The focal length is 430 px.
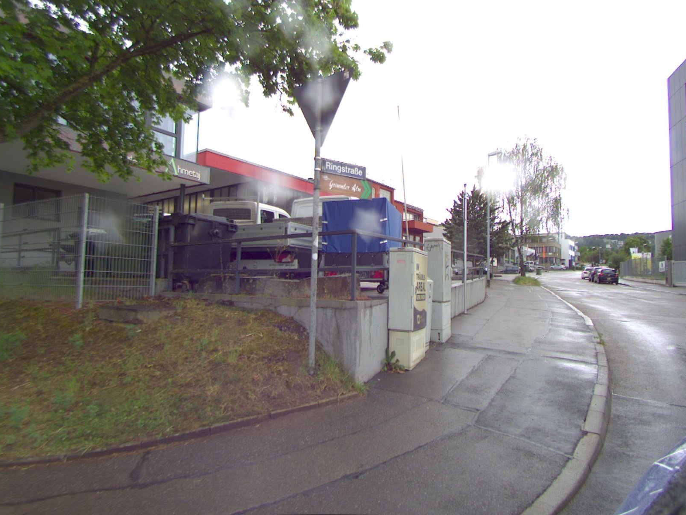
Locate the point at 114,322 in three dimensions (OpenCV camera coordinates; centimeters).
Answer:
(-282, 76, 514)

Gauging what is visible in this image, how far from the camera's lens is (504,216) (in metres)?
44.6

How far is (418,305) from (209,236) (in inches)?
139

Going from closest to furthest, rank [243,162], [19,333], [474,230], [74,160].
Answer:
1. [19,333]
2. [74,160]
3. [243,162]
4. [474,230]

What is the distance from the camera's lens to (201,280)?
21.0 ft

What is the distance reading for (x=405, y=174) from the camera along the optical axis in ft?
66.2

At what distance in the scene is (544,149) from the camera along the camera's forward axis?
138 feet

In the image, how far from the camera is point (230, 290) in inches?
241

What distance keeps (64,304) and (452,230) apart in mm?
37146

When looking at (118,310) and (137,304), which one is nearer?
(118,310)

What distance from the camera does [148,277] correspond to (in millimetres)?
6724

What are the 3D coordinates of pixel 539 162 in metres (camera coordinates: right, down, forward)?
(18.40, -8.62, 40.70)

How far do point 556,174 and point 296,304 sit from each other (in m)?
40.7

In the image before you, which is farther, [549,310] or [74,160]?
[549,310]

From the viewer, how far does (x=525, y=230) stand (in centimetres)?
4164

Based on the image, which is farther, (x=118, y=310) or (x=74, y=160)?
(x=74, y=160)

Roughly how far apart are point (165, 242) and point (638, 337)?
9293 mm

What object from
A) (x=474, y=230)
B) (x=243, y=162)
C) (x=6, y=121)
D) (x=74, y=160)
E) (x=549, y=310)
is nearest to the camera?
(x=6, y=121)

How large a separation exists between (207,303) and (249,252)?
3145 mm

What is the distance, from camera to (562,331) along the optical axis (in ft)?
28.2

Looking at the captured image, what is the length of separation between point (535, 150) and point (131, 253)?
4202cm

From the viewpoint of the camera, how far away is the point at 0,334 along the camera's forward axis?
4769 millimetres

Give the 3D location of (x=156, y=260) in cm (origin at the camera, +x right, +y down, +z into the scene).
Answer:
(-311, 5, 697)
